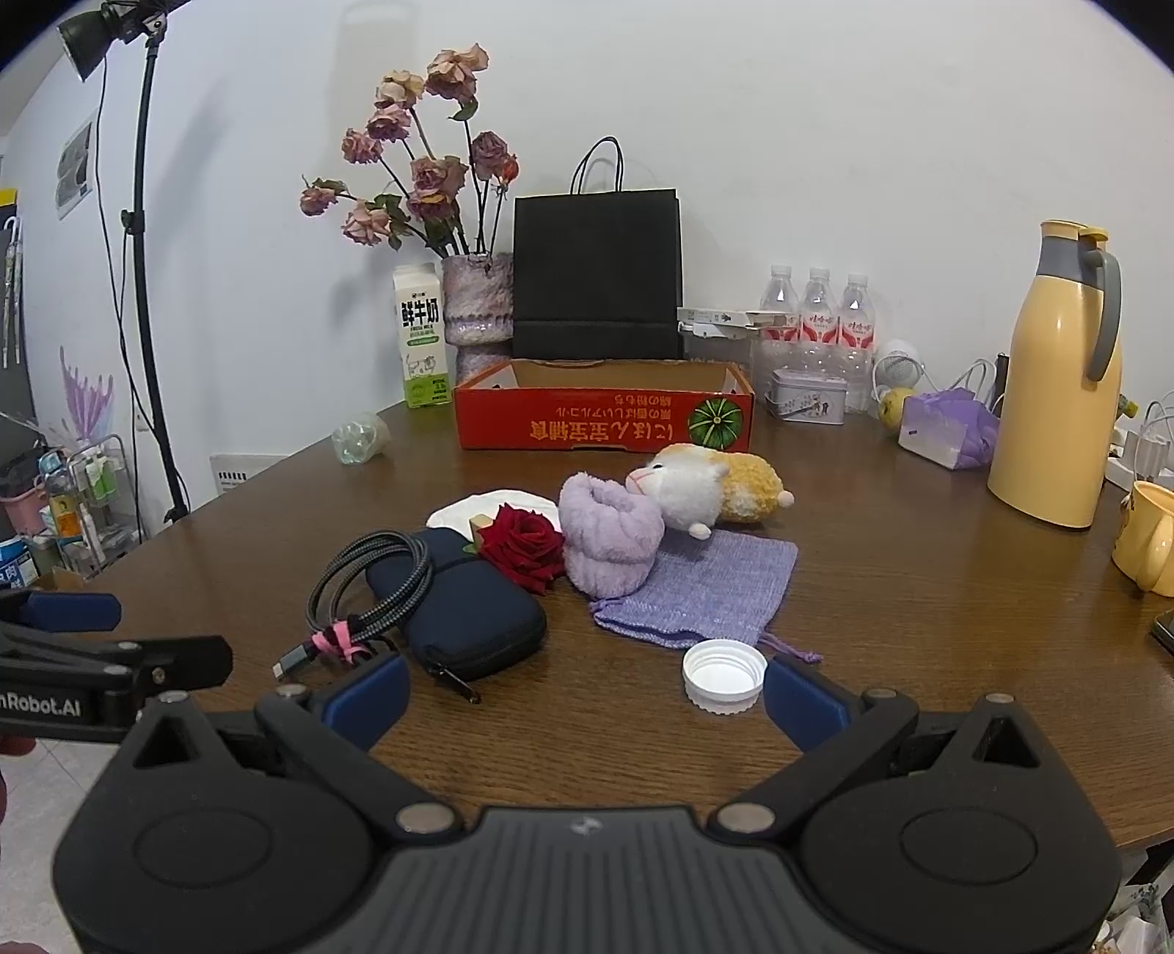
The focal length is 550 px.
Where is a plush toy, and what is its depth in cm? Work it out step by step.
Position in the image: (682, 485)
Opposite edges: (625, 481), (721, 502)
Size in pixels = sqrt((721 - 625)^2 + (502 - 481)^2) = 98 px
Physical size ≈ 6.3 cm
Distance = focal length * physical size / size in pixels = 550 * 6.3 / 98 = 35.4 cm
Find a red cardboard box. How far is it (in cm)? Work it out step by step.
Position in the image: (519, 405)
Opposite edges: (455, 405), (753, 406)
Size in pixels = sqrt((753 - 455)^2 + (406 - 405)^2) = 298 px
Physical size ≈ 32.3 cm
Distance = focal length * physical size / size in pixels = 550 * 32.3 / 298 = 59.6 cm
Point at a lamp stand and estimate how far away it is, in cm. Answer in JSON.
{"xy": [144, 312], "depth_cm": 66.5}
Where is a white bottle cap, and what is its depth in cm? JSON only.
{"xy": [723, 674], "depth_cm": 24.5}
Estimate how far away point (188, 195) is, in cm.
91.2
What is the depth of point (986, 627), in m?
0.283
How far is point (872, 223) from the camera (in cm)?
68.4
